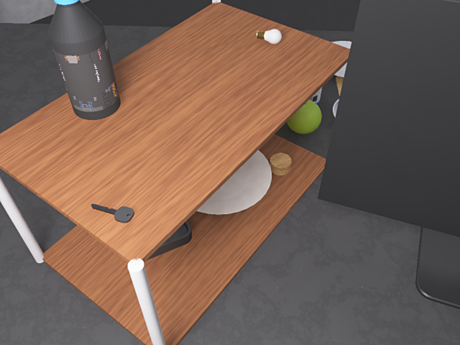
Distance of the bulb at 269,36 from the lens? 0.737 metres.
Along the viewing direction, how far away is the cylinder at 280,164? 0.889 metres.
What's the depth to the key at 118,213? 0.506 metres.
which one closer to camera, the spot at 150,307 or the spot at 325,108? The spot at 150,307.
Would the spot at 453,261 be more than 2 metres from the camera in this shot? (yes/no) No.
